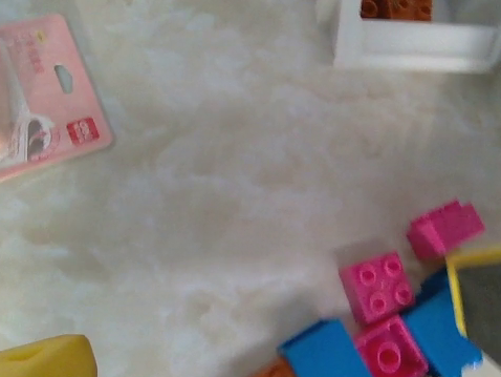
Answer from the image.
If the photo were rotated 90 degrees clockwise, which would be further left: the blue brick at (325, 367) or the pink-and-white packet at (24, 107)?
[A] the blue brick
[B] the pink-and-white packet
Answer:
A
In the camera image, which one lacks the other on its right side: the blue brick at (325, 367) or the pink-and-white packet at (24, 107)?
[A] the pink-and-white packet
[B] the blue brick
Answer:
B
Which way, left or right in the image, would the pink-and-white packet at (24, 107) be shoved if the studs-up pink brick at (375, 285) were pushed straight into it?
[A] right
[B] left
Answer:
B
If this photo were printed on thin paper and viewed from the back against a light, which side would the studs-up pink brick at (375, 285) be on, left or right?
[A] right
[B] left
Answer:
B
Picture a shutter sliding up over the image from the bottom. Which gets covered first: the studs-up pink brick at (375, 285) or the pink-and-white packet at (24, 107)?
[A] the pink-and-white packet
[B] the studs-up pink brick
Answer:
B
